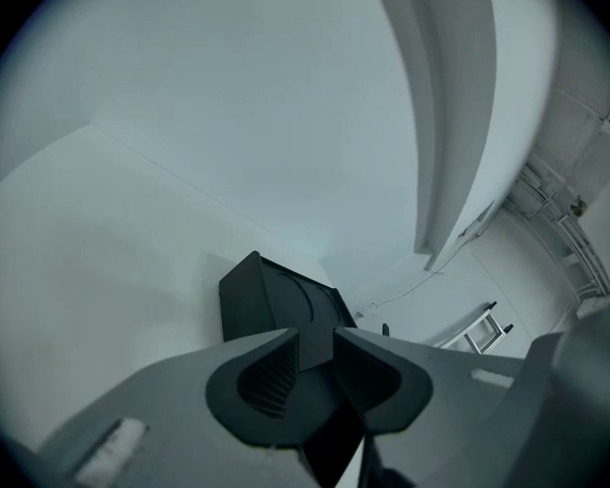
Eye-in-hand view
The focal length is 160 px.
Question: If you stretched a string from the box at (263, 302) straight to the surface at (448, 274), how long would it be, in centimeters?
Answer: 226.6 centimeters

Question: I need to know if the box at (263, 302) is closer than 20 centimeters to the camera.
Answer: yes

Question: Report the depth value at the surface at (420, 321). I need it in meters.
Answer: 1.497 meters

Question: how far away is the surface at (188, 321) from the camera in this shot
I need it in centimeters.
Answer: 12.9 centimeters

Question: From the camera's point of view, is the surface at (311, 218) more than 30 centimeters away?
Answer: yes

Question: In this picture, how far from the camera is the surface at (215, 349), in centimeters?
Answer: 6.6 centimeters

